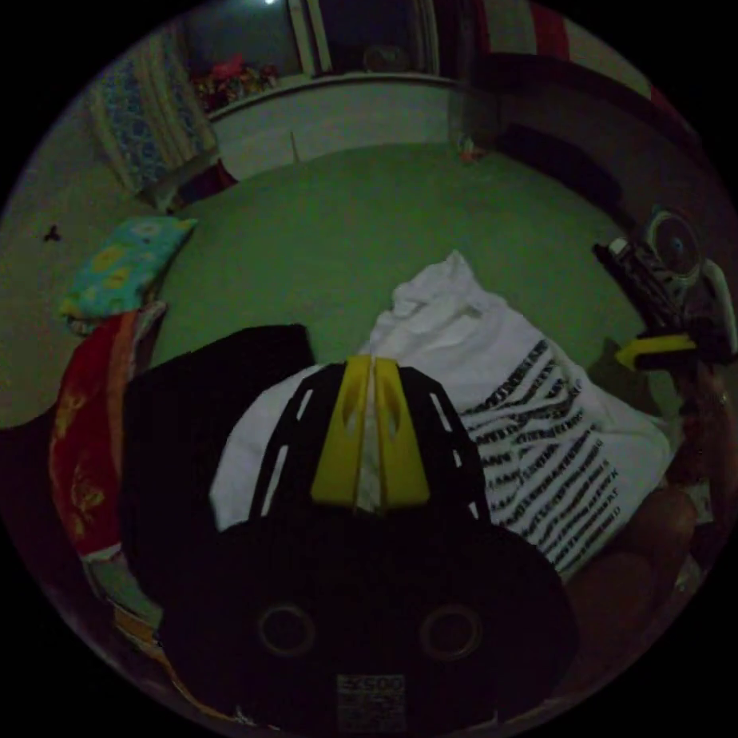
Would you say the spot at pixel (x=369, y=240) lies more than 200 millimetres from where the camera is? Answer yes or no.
Yes
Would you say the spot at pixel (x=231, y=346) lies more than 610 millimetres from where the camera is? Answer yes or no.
No
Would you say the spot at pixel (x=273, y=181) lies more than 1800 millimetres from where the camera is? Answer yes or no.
No
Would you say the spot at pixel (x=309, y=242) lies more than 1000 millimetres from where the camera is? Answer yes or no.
No
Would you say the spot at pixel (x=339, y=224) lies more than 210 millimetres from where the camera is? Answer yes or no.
Yes
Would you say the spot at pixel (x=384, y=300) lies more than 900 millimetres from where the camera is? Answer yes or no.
No
